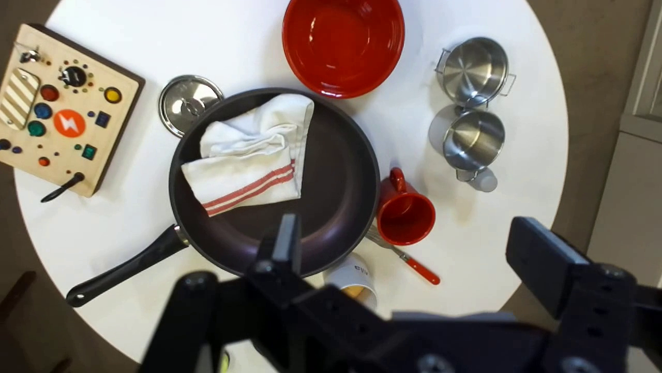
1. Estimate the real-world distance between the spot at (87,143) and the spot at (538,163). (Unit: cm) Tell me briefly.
Best guess: 71.2 cm.
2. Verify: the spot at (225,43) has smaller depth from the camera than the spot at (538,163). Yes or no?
Yes.
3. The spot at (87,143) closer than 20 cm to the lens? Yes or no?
No.
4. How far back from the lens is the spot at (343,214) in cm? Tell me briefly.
I'd say 62.5 cm.
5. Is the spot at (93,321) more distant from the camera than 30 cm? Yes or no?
Yes.
